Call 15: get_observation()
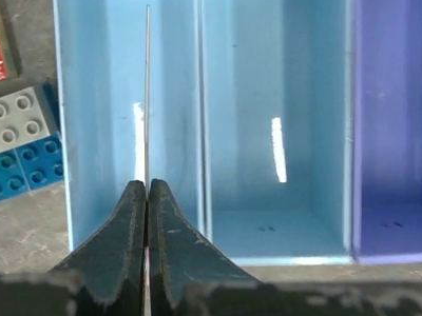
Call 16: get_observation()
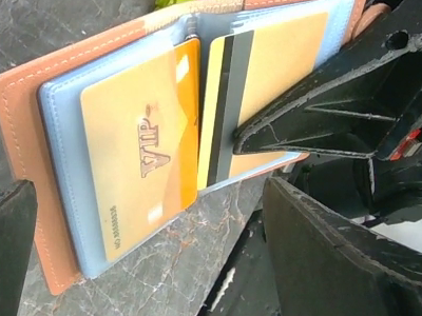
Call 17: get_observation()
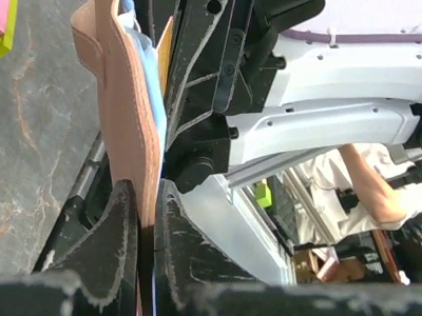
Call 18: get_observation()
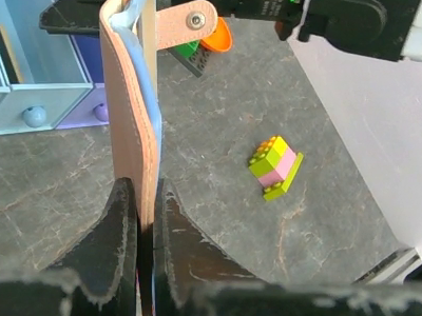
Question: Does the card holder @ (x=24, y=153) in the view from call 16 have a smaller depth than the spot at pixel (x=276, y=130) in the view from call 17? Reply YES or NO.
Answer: YES

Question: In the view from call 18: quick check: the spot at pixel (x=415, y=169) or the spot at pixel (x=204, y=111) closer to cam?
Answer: the spot at pixel (x=204, y=111)

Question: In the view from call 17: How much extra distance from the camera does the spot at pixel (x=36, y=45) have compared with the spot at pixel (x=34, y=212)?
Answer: approx. 4.1 inches

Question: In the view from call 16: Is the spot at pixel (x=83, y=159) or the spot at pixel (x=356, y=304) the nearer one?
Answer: the spot at pixel (x=356, y=304)

